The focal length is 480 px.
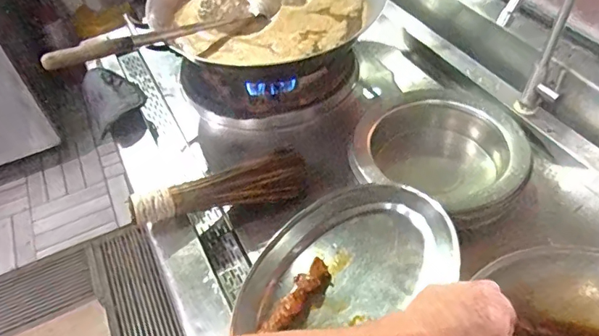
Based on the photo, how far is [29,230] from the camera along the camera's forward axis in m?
1.69

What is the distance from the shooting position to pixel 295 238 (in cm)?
71.9

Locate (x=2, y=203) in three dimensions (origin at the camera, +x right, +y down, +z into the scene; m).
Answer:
(-1.081, 0.131, 1.734)

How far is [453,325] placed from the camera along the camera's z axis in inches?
15.89

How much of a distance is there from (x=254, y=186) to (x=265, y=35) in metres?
0.32

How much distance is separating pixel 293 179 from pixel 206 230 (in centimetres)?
16.9

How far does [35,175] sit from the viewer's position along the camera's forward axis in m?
1.85

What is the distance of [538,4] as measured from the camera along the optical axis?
3.112 ft

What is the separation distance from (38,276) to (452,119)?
142.6 centimetres

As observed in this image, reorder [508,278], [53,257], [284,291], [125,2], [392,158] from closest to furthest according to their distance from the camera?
[508,278], [284,291], [392,158], [125,2], [53,257]

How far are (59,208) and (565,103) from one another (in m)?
1.61

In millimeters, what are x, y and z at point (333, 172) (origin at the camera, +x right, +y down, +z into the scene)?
(62, 9, 875)

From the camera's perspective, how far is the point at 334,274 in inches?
27.09

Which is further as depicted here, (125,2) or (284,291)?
(125,2)

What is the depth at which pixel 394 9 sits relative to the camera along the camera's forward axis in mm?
1172

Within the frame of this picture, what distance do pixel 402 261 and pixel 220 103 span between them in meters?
0.49

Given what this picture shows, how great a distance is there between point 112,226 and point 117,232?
0.07 m

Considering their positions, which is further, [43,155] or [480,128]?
[43,155]

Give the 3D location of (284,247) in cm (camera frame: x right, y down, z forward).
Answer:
(-2.2, 11.8, 70.9)

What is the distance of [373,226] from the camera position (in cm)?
72.7

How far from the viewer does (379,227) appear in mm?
725

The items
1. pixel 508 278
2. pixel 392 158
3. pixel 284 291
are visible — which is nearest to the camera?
pixel 508 278

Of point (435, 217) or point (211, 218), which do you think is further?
point (211, 218)
